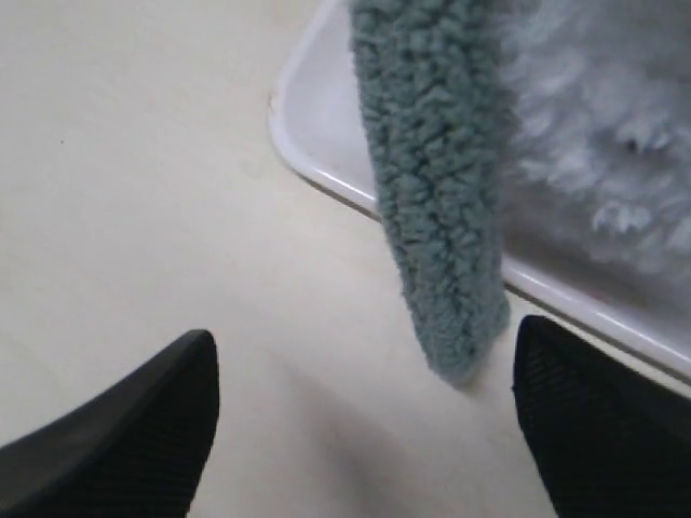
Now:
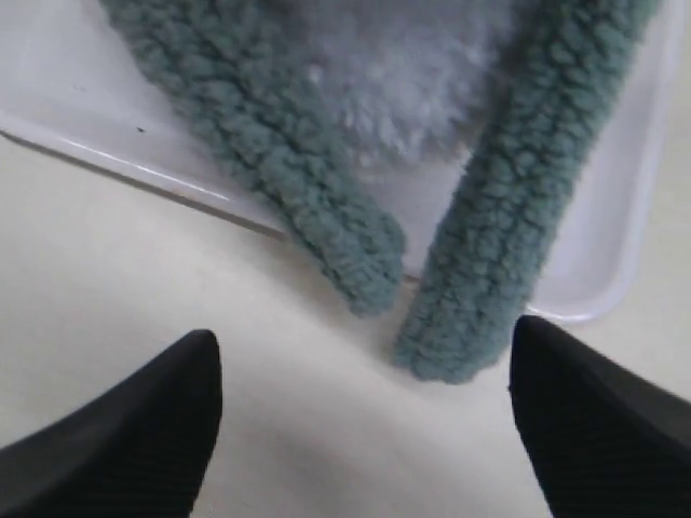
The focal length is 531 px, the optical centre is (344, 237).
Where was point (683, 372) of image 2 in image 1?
out of view
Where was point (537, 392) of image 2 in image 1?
on the gripper
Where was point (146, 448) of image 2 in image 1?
on the gripper
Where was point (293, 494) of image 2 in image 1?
out of view
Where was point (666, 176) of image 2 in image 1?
out of view
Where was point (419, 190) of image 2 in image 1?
out of view
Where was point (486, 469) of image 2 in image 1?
out of view
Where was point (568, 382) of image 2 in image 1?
on the gripper
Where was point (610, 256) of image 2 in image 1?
out of view
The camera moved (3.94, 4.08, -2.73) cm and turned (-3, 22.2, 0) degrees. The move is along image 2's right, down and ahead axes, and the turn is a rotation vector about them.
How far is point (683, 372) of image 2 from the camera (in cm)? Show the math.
Match in image 1: out of view, so can't triangulate
Depth by eye ≈ 21.2 cm
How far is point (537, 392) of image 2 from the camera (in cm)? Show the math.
Match in image 1: it moves with the camera, so can't triangulate
Depth by eye ≈ 10.5 cm
